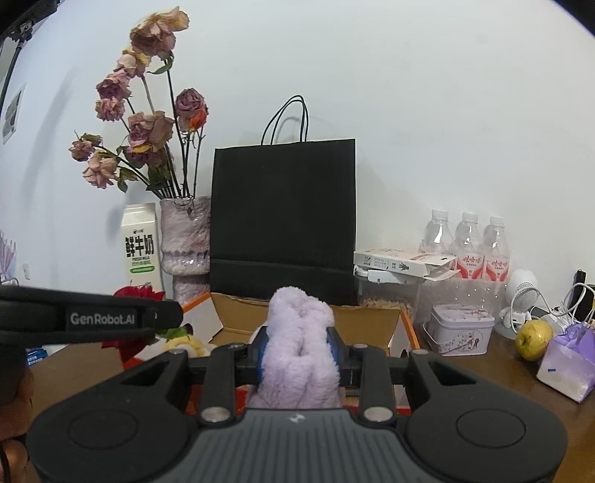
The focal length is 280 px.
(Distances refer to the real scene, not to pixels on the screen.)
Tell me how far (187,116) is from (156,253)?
26.3 centimetres

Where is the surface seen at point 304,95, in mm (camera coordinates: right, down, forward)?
(12, -352, 483)

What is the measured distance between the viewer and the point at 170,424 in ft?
0.16

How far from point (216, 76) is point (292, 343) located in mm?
655

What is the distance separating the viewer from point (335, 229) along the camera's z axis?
0.41 meters

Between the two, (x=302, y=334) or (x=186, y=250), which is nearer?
(x=302, y=334)

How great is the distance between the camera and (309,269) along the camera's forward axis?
0.44m

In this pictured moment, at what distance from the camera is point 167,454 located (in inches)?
1.56

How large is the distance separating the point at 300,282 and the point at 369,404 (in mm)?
385

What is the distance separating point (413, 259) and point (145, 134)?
467mm

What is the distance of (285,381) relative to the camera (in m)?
0.09

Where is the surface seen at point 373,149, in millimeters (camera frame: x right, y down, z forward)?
(144, -226, 478)

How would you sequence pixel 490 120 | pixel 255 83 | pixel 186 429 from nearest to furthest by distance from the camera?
pixel 186 429
pixel 490 120
pixel 255 83

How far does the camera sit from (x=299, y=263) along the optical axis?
0.44 metres

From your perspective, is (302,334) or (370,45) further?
(370,45)

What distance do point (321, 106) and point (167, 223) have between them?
377mm

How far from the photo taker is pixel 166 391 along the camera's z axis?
0.06 metres

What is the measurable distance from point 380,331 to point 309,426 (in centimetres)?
38.9

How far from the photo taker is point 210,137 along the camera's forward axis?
0.55 m

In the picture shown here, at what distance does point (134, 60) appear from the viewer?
330 millimetres

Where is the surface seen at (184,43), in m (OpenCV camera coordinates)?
(-0.304, -0.602, 0.505)

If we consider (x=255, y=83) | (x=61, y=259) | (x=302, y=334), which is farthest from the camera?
(x=61, y=259)

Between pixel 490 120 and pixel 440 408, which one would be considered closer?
pixel 440 408
